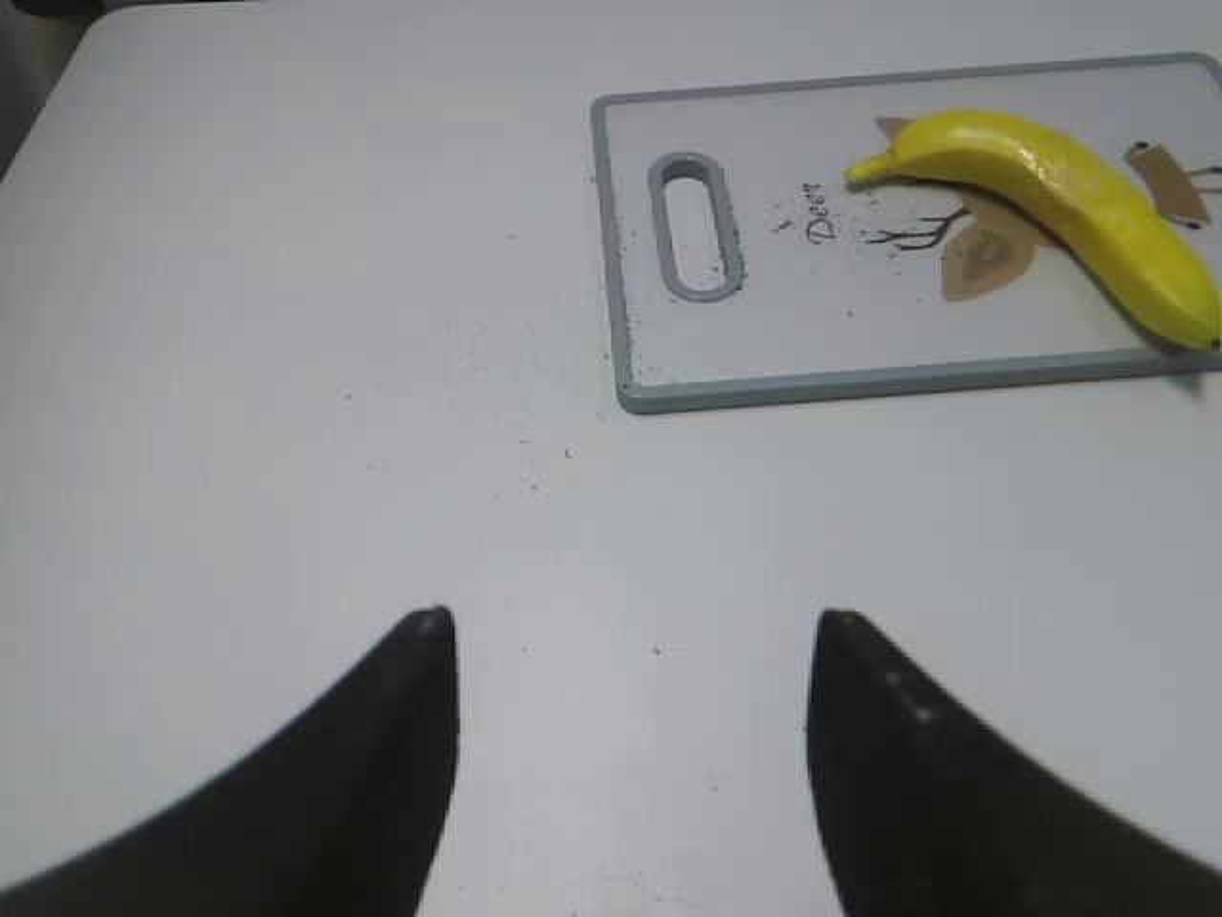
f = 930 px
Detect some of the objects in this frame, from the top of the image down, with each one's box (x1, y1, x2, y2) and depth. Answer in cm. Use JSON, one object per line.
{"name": "gray cutting board", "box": [592, 55, 1222, 413], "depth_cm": 44.3}
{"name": "yellow banana", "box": [846, 111, 1222, 350], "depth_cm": 43.4}

